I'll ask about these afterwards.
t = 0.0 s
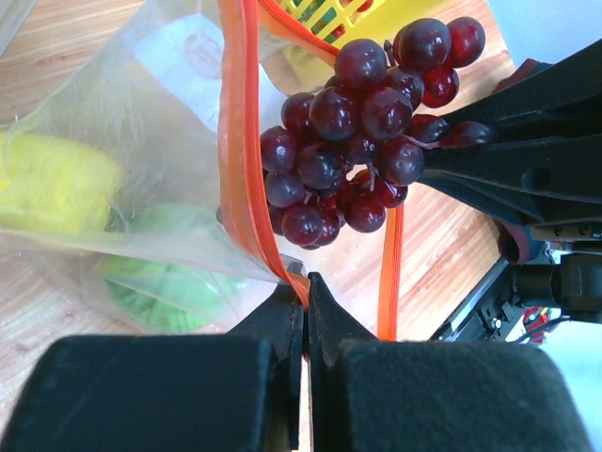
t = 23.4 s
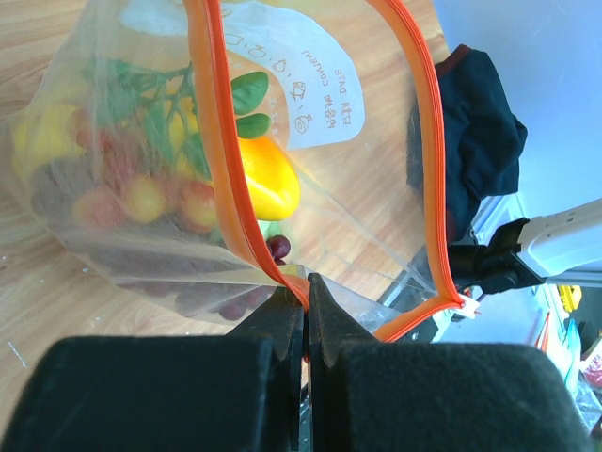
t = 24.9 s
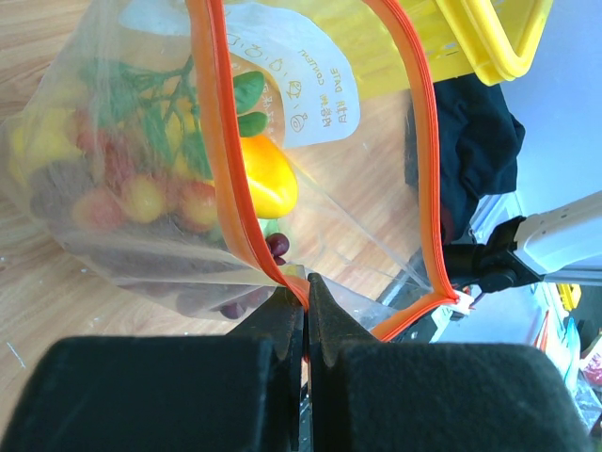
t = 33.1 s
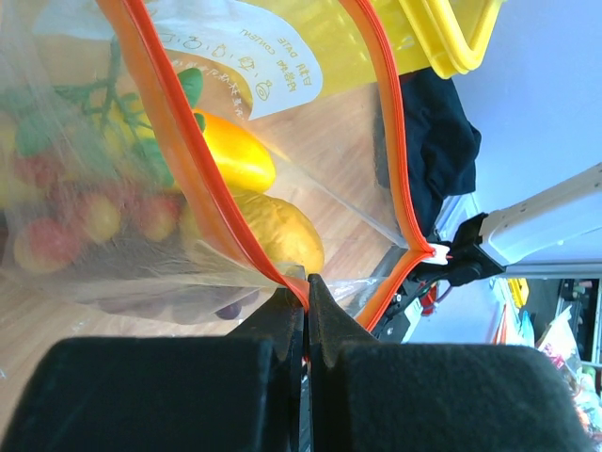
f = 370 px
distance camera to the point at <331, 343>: 0.076 m
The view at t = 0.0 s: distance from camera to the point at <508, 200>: 0.155 m
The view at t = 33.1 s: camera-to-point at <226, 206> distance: 0.103 m
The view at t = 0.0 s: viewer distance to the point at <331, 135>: 0.132 m
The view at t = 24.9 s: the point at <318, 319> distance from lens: 0.091 m
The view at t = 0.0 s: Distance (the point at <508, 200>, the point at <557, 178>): 0.042 m
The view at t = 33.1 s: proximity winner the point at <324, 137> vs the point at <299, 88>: the point at <299, 88>
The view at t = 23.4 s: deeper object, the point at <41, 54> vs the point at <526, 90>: the point at <526, 90>
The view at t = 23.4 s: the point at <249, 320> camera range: 0.090 m
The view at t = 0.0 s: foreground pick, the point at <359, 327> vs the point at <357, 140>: the point at <359, 327>
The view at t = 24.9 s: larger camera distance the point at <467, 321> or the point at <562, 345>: the point at <562, 345>
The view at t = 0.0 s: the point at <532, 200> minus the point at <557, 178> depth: 0.040 m
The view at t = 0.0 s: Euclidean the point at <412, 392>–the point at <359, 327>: 0.057 m
